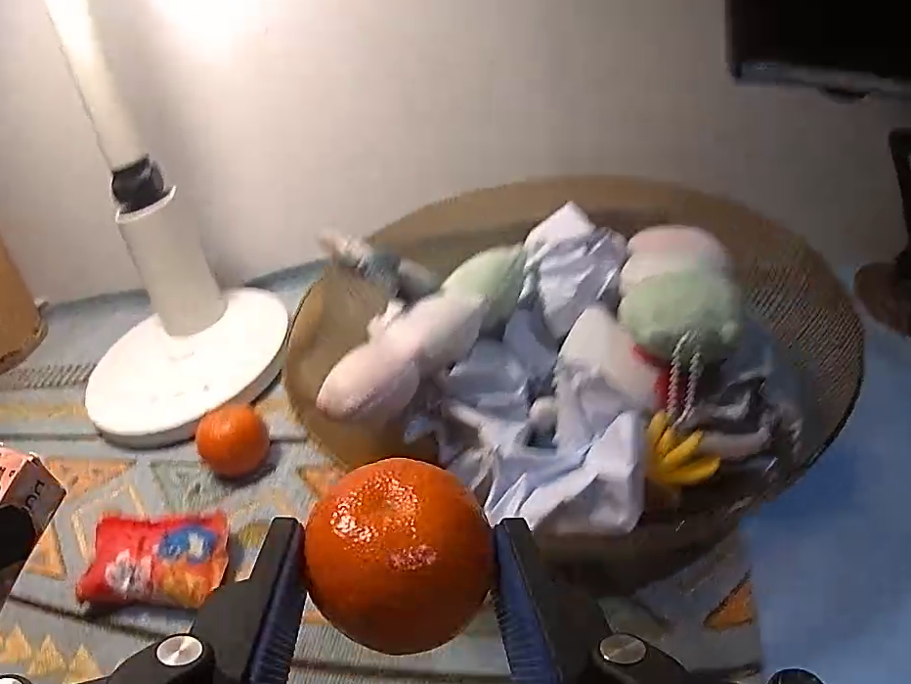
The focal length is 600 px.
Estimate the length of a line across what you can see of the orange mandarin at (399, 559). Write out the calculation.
Actual span: about 3.9 cm
Opposite edges: (391, 459), (407, 655)
Span in the image = sqrt((407 - 391)^2 + (655 - 459)^2) = 197 px
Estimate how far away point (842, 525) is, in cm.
21.1
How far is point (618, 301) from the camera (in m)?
0.257
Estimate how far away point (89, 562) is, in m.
0.294
